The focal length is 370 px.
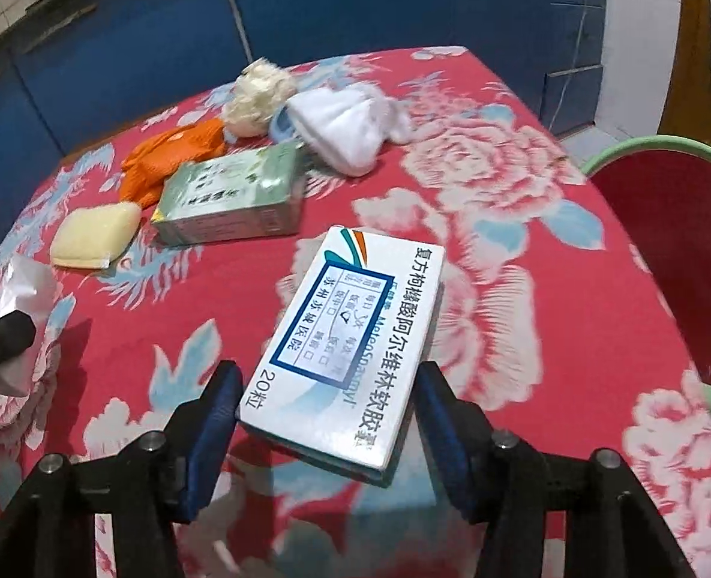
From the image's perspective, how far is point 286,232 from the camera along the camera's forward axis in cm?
19.7

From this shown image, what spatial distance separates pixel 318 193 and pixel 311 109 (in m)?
0.05

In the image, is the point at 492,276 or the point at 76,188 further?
the point at 76,188

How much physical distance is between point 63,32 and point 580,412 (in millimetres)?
730

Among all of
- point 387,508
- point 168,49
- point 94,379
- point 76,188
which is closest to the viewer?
point 387,508

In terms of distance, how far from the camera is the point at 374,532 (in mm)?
106

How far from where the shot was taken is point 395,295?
129 millimetres

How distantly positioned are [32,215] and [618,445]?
537mm

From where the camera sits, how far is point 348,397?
106 millimetres

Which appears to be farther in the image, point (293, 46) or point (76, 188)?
point (293, 46)

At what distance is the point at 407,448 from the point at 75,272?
0.834ft

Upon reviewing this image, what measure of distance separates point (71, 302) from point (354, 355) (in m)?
0.21

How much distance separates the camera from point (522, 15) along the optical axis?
69.5cm

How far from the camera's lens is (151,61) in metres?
0.45

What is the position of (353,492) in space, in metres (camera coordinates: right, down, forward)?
(0.000, 0.072, 0.116)

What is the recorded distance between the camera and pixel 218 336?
0.543ft

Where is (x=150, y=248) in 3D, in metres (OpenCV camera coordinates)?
(-0.132, -0.025, 0.211)

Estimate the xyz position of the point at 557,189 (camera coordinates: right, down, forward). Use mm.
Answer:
(119, -56, 188)

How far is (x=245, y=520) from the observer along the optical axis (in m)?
0.11

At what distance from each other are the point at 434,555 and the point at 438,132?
0.806 ft

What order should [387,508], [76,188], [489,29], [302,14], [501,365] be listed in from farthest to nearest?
[489,29]
[302,14]
[76,188]
[501,365]
[387,508]

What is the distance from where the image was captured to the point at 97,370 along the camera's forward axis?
163mm

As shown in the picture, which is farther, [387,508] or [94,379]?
[94,379]
